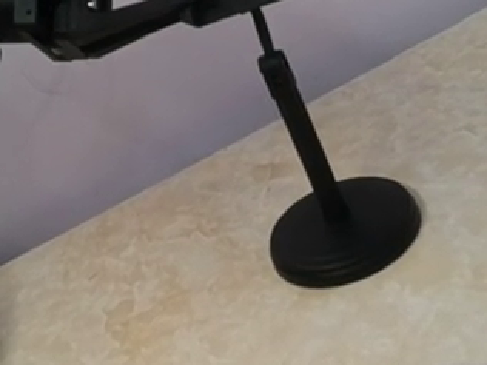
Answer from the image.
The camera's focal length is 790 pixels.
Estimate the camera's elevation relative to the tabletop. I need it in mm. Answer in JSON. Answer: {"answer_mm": 325}
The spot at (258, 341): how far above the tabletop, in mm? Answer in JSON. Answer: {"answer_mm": 0}
